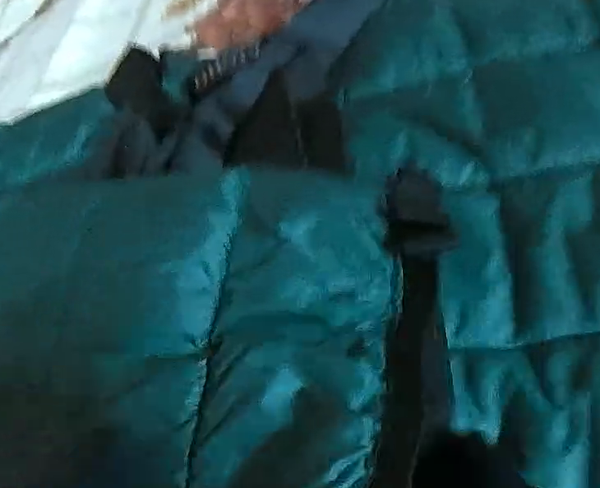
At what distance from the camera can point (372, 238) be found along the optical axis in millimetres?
124

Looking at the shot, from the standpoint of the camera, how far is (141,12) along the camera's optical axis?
398 millimetres

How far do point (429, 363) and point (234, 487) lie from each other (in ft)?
0.16

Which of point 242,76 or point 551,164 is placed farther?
point 242,76

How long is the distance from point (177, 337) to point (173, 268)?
19 mm

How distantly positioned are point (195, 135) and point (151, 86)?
6.0 cm

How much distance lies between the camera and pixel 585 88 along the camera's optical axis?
0.15 m

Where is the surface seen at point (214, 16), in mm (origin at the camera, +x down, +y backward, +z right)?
(-163, -333, -58)

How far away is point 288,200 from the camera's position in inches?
5.27

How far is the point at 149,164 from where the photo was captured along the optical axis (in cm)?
19.3

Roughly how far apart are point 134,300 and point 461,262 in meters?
0.09

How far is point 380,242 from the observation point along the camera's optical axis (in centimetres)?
12.3

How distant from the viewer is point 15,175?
25.6 centimetres

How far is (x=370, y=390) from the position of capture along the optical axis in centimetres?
10.1

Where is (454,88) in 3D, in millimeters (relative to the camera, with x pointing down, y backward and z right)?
(-57, -173, 56)

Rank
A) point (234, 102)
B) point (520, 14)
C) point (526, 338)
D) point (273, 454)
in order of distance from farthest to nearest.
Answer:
point (234, 102)
point (520, 14)
point (526, 338)
point (273, 454)

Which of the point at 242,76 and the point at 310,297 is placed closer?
the point at 310,297

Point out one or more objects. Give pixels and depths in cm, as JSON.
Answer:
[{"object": "green jacket", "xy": [563, 313], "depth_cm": 12.2}]
